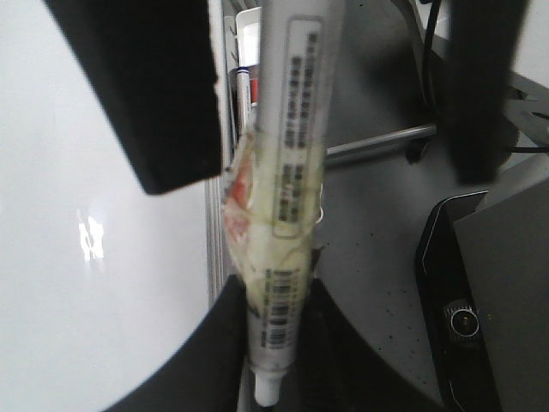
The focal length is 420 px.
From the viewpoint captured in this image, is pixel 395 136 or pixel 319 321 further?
pixel 395 136

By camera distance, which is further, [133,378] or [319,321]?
[133,378]

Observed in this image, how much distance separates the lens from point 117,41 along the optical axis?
0.062m

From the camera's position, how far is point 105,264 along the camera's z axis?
22.0 centimetres

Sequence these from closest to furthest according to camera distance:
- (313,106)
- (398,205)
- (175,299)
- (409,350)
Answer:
(313,106) → (175,299) → (409,350) → (398,205)

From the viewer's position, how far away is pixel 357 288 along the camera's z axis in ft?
3.655

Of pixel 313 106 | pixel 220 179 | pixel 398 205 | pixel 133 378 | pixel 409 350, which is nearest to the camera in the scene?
pixel 313 106

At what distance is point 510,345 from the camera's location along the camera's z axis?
71.0 cm

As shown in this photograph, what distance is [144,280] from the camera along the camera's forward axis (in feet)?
0.744

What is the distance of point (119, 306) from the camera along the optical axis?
0.707 ft

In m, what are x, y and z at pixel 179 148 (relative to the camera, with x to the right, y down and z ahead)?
(-0.019, -0.008, 0.085)

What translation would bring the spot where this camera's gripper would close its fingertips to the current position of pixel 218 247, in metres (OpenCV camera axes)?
(-0.034, 0.002, 0.139)

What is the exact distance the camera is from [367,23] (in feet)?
4.383

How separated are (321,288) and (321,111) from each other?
5.1 cm

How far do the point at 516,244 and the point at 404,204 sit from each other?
515 millimetres

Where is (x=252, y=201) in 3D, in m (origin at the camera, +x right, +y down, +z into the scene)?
(-0.004, 0.002, 0.084)

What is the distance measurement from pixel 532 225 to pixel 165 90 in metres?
0.647

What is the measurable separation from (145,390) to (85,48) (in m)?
0.052

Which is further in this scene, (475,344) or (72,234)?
(475,344)

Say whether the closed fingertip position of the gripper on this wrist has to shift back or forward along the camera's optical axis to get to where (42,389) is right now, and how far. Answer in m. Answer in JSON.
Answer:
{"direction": "forward", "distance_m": 0.072}

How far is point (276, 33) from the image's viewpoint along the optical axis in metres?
0.066

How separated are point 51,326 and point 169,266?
62 mm

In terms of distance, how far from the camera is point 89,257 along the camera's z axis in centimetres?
21.8

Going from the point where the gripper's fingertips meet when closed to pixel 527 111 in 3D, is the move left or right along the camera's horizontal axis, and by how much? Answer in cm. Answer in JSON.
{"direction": "right", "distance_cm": 25.4}

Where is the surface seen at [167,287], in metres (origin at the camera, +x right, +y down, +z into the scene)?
(-0.059, 0.054, 0.232)

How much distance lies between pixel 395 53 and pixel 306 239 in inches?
51.54

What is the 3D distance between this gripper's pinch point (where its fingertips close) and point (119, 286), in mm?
131
